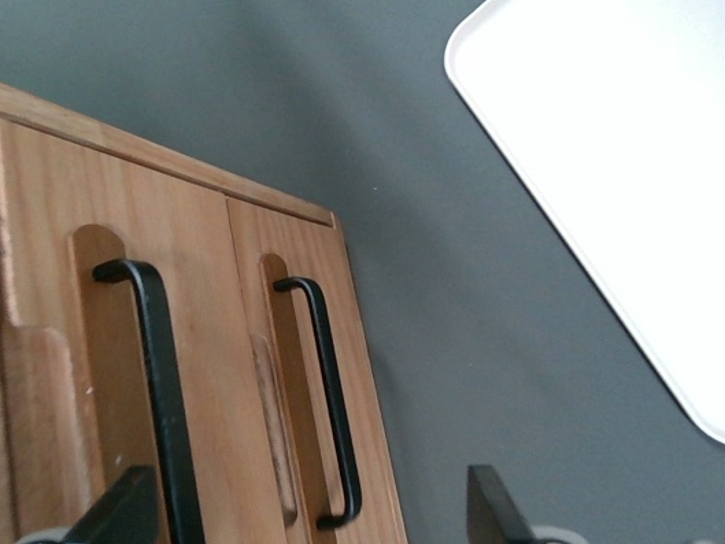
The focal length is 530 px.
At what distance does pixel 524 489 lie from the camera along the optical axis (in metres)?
0.41

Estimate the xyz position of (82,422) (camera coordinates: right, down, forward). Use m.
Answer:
(-0.116, 0.063, 0.210)

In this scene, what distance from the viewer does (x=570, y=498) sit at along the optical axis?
392mm

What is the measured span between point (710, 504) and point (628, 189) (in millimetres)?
222

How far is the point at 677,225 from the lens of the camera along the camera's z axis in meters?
0.37

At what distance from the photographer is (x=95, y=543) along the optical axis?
0.342 ft

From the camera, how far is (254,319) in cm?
33.2

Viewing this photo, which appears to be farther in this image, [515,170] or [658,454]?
[515,170]

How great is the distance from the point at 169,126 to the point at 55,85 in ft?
0.75

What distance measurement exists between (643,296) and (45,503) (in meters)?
0.38

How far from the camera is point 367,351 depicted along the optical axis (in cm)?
47.1

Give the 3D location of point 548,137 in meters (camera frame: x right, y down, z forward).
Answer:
(0.142, -0.103, 0.415)

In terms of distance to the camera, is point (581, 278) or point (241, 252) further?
point (581, 278)

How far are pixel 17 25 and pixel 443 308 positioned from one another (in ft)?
2.42

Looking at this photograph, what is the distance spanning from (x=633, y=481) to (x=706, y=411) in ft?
0.23

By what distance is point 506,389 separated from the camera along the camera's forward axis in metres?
0.42

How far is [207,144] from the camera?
0.57 meters

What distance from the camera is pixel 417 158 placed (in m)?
0.46

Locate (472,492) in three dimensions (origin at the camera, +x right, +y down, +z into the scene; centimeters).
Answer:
(2.7, 5.5, 13.0)

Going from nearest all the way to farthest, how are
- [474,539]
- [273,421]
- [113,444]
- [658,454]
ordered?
1. [474,539]
2. [113,444]
3. [273,421]
4. [658,454]

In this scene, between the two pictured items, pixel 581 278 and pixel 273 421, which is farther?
pixel 581 278

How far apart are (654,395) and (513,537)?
32.5 cm

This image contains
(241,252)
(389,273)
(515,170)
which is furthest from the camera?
(389,273)
